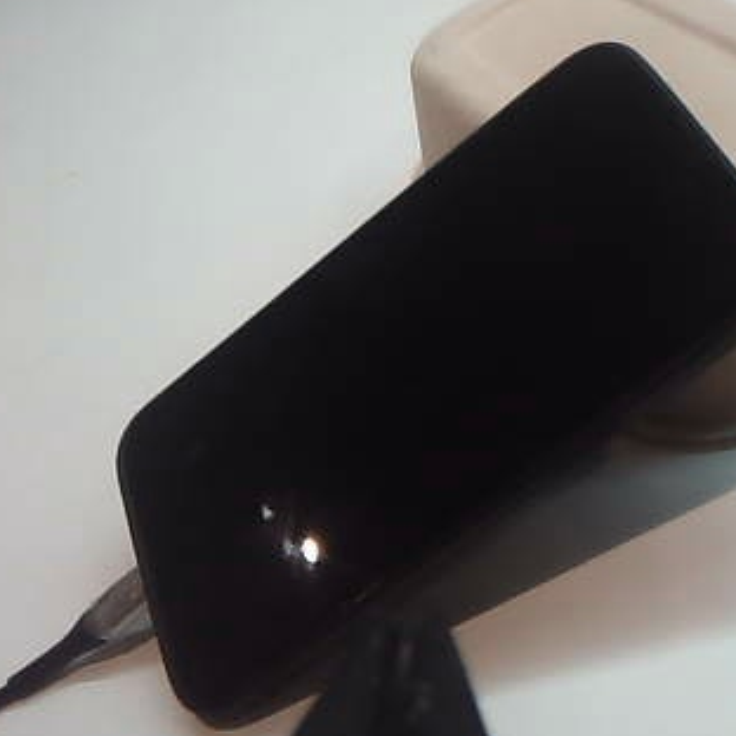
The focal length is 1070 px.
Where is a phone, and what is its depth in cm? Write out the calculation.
Location: (583, 253)
Endpoints: (148, 597), (717, 149)
Size in the image = √((717 − 148)² + (597 − 149)²) = 724 px
Actual size ≈ 16.1 cm
Distance from the camera = focal length × actual size / size in the image = 1070 × 16.1 / 724 = 23.8 cm
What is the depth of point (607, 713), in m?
0.21
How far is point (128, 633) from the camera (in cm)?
25.9
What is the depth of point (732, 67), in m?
0.28
